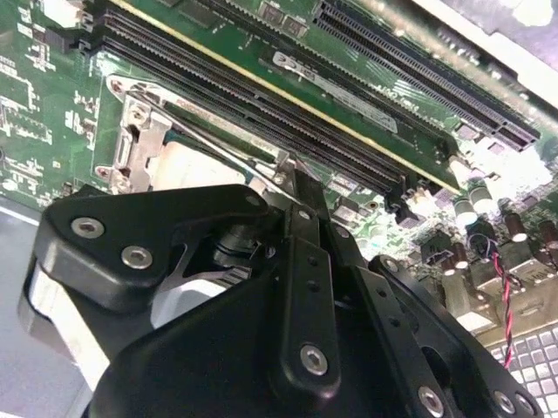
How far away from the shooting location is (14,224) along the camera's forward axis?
0.690 feet

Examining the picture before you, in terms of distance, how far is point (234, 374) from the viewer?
0.063 m

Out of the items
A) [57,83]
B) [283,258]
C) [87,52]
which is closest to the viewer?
[283,258]

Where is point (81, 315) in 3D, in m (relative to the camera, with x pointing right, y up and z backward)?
(-0.038, -0.021, -0.067)

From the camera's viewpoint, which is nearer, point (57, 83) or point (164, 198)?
point (164, 198)

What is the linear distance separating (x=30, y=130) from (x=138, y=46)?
8.6cm

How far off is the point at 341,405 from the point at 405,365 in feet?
0.055

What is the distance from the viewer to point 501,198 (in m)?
0.154

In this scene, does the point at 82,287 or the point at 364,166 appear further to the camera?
the point at 364,166

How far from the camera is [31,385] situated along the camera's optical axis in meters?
0.170

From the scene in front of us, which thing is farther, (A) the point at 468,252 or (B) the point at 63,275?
(A) the point at 468,252

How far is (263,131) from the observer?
0.147m

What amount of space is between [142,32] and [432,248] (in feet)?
0.530

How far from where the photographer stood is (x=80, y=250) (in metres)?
0.068

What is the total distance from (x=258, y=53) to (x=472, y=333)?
0.576 feet

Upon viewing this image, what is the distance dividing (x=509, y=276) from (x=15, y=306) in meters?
0.257

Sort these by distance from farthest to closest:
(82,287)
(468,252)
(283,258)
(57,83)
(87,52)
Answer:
(468,252) > (57,83) > (87,52) > (283,258) > (82,287)

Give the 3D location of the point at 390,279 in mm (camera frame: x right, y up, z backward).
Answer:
(37, -24, -113)

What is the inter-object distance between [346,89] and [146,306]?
9.3 centimetres

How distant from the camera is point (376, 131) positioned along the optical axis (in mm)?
112

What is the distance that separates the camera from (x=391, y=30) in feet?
0.374

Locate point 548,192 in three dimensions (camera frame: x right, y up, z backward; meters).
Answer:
(0.117, 0.006, -0.147)

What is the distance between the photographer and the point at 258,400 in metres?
0.060
